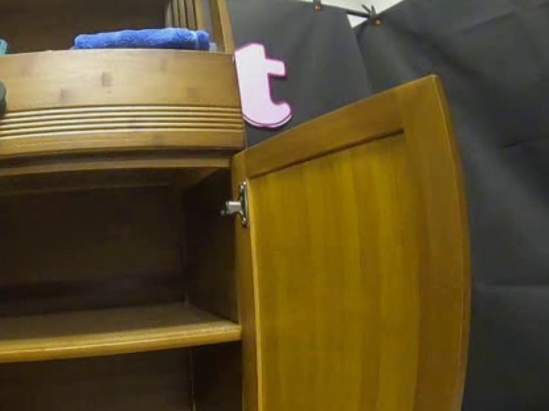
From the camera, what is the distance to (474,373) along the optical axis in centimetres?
96.0

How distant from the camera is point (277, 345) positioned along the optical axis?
42.1 centimetres

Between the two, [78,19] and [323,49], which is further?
[323,49]

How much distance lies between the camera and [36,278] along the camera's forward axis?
2.244ft

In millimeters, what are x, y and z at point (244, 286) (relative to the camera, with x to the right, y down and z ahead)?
(-35, 106, 479)

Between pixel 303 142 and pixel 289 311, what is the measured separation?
18.6cm

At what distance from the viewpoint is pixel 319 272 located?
0.368m

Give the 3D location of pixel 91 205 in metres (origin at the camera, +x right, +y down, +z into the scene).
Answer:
(-0.348, -0.009, 0.756)

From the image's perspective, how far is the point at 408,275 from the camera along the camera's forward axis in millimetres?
284

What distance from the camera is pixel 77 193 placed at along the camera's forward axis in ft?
2.449

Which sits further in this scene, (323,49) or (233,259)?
(323,49)

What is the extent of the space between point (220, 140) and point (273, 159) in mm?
93

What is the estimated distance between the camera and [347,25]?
54.71 inches

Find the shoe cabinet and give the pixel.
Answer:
[20,198]

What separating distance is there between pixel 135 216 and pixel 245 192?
403mm

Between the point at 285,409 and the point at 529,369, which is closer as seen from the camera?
the point at 285,409

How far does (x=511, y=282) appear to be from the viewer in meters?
0.931

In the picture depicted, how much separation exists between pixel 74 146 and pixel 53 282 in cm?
42.0
